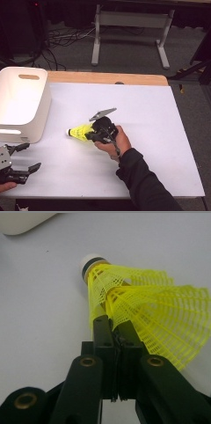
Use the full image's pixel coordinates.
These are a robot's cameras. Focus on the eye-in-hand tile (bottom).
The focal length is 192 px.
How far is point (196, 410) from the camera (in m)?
0.05
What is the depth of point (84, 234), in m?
0.21
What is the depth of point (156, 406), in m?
0.06
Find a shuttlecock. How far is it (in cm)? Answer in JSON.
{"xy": [137, 307], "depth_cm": 14.7}
